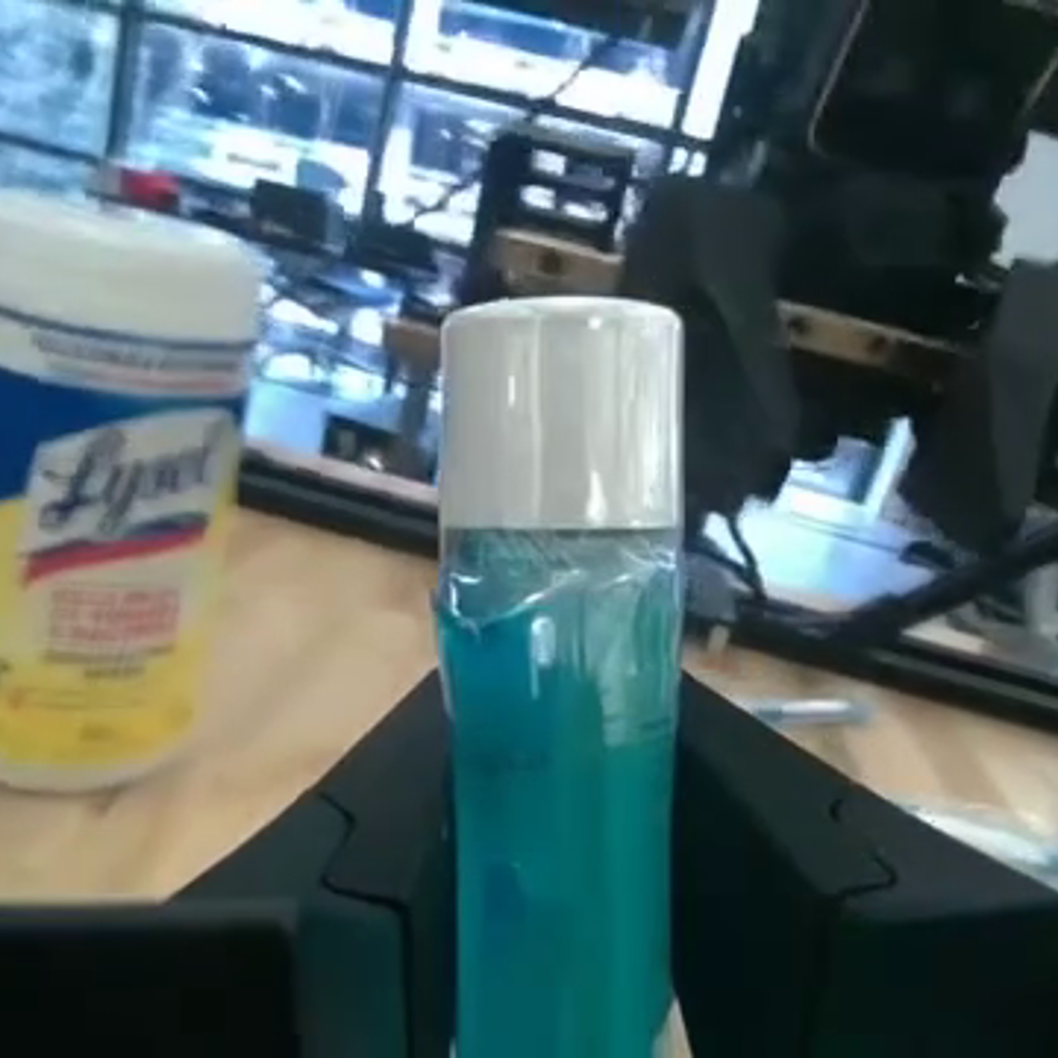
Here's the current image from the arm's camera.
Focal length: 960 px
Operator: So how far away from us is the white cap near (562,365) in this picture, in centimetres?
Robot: Roughly 8.4cm from the viewpoint.
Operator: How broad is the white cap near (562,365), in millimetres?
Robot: That'd be about 22mm.
